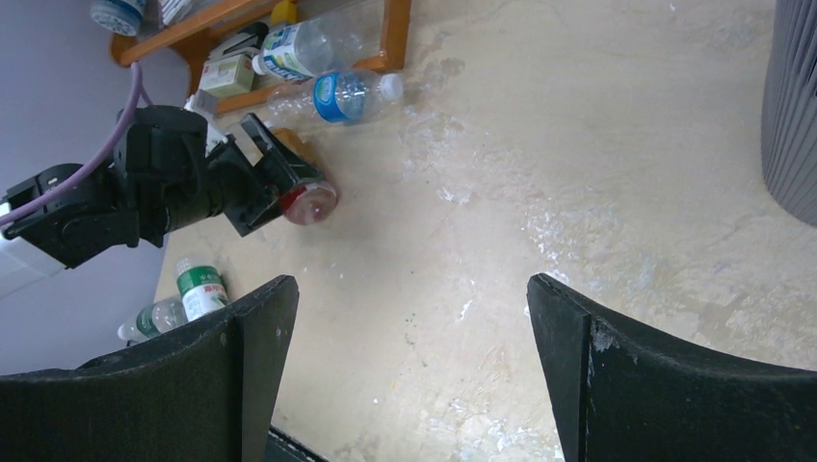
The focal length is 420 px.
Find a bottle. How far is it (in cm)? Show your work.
Pixel: (344, 96)
Edge pixels: (332, 72), (337, 121)
Span in pixels = sqrt((337 - 332)**2 + (121 - 72)**2) = 49 px
Real span ~ 6.3 cm
Depth = focal length * real span / span in pixels = 420 * 6.3 / 49 = 54.0 cm
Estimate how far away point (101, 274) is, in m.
0.764
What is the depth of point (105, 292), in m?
0.775
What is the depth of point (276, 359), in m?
0.127
